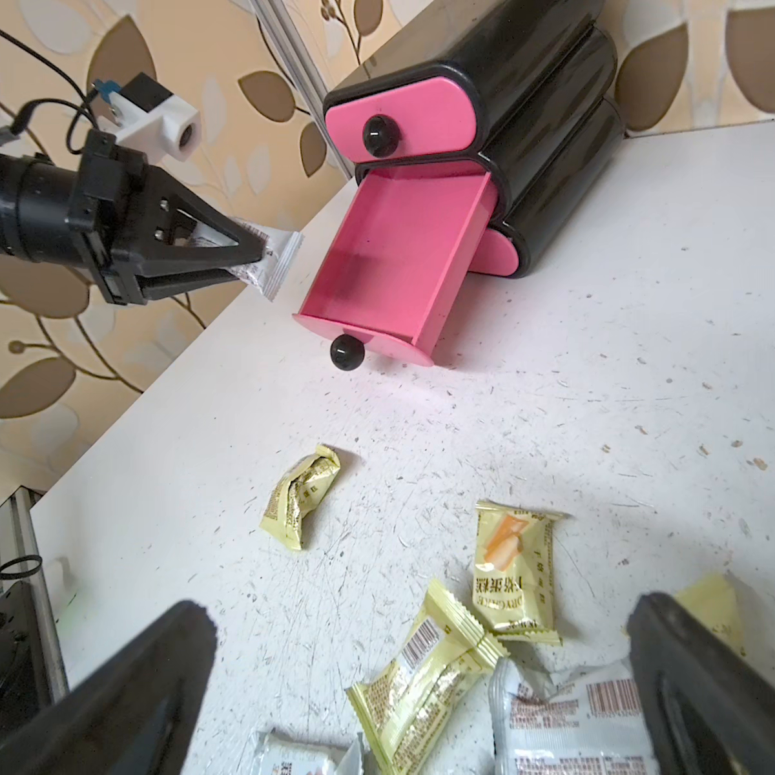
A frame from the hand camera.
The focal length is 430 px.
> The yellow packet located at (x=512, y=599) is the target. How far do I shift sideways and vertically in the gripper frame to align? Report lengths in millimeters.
right by 53, then down by 112
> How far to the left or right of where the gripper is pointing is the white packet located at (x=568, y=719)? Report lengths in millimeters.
right by 68
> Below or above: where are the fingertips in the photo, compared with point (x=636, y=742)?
above
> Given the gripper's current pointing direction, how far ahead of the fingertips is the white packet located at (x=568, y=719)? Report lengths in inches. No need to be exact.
2
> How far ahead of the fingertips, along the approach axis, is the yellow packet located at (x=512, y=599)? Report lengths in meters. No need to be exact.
0.10
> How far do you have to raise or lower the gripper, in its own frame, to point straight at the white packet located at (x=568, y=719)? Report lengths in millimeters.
down by 122
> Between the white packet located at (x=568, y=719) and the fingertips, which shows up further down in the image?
the white packet located at (x=568, y=719)
